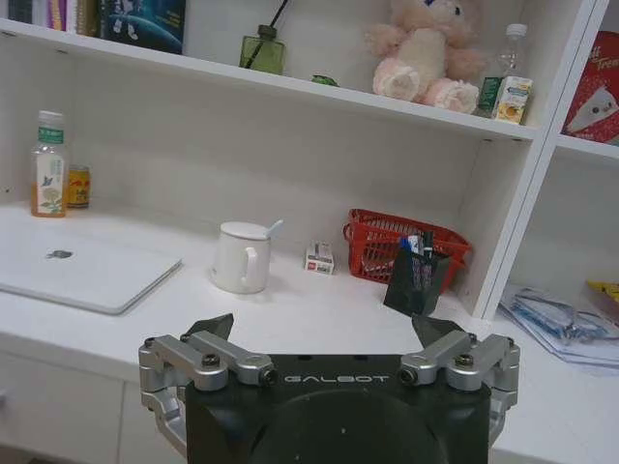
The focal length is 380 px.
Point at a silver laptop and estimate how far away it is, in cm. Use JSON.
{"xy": [82, 272], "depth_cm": 51.7}
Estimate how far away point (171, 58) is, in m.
0.616
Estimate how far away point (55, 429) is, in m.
0.409
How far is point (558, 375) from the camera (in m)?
0.537
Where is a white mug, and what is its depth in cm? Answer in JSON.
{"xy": [243, 257], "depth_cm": 56.2}
